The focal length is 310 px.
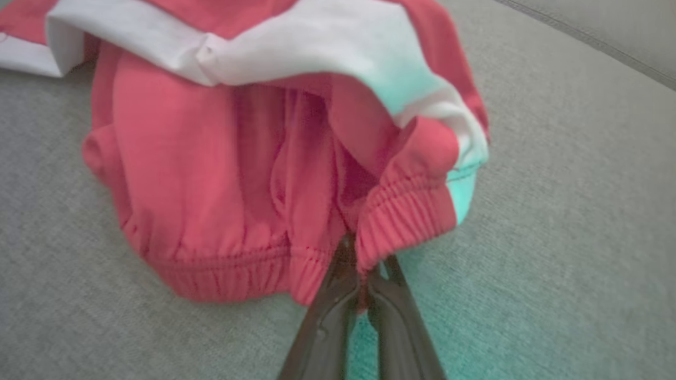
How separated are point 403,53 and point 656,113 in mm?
251

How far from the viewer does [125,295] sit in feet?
0.348

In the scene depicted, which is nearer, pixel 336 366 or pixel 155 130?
pixel 336 366

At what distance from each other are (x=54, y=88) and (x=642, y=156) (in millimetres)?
317

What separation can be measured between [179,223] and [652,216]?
21.7cm

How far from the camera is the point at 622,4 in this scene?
0.414 metres

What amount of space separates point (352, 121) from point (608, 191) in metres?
0.148

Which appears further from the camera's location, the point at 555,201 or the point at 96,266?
the point at 555,201

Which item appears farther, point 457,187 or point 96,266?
point 96,266

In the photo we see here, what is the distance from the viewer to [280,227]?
10.6 cm

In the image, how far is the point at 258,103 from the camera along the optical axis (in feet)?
0.399

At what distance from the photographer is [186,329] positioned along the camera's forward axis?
10.1cm

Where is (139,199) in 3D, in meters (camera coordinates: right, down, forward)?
(-0.060, 0.003, 0.097)

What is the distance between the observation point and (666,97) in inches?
9.18

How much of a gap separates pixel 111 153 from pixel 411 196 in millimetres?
98

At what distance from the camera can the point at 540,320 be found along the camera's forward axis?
4.26 inches

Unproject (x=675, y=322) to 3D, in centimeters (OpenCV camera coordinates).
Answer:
(14.5, 5.6, 11.2)

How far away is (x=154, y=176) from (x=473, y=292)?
4.66 inches

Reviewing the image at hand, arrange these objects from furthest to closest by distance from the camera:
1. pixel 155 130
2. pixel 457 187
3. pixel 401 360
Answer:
1. pixel 155 130
2. pixel 457 187
3. pixel 401 360

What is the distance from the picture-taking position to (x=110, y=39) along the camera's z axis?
0.125 meters

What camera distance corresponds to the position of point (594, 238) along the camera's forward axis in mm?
130

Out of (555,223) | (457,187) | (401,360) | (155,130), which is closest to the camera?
(401,360)

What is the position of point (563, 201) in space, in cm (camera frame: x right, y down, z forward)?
(10.9, 0.5, 14.0)
